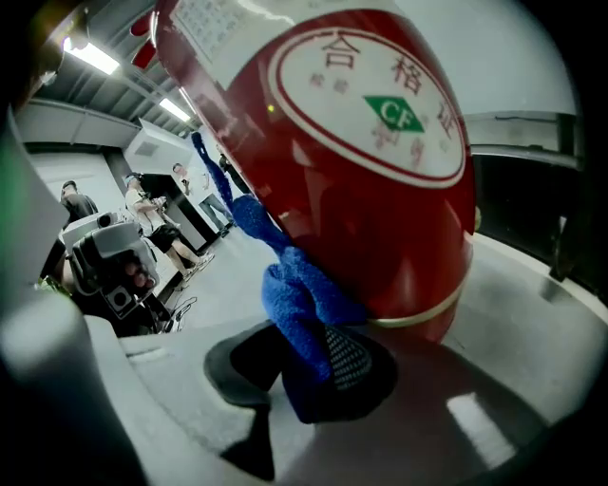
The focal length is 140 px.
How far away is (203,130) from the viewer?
2963mm

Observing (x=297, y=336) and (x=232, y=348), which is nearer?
(x=232, y=348)

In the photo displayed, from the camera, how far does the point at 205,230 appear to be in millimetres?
3596

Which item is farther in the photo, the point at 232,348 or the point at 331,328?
the point at 331,328

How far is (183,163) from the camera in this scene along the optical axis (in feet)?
10.391

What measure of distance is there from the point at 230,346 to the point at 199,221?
4585 millimetres

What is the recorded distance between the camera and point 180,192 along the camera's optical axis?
3123 mm

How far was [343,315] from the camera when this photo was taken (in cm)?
8.8

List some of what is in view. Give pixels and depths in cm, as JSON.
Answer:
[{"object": "cloth", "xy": [295, 303], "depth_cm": 8.9}]

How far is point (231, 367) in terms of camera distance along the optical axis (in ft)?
0.147

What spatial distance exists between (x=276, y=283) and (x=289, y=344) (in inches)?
1.64

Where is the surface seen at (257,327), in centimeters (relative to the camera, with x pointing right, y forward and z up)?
(-2.9, 7.6, -5.1)

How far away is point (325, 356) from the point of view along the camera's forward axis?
7.9 cm

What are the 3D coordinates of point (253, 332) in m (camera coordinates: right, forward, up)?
(-0.030, 0.072, -0.052)

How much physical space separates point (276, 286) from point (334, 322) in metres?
0.046

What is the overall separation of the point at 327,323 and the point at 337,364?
29 mm

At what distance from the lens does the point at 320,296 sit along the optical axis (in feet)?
0.289
